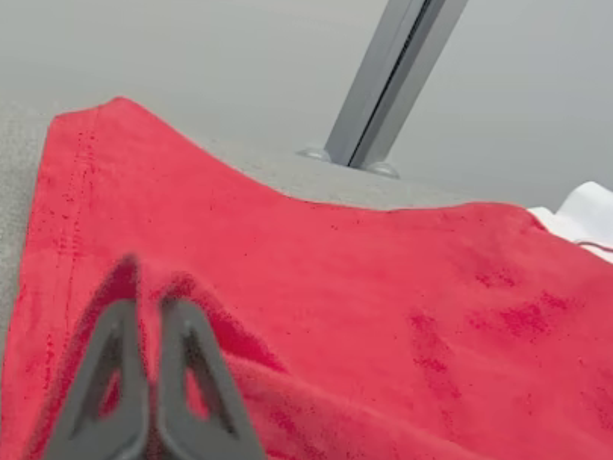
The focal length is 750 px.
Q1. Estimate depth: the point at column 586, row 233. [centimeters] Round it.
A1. 40 cm

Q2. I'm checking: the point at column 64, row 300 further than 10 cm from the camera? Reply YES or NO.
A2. YES

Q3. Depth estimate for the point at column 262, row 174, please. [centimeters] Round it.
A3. 35 cm

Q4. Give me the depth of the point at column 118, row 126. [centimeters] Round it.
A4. 29 cm

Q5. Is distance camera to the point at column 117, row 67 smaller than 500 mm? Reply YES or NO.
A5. NO

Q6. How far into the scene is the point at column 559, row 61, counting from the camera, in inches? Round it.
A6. 28 in

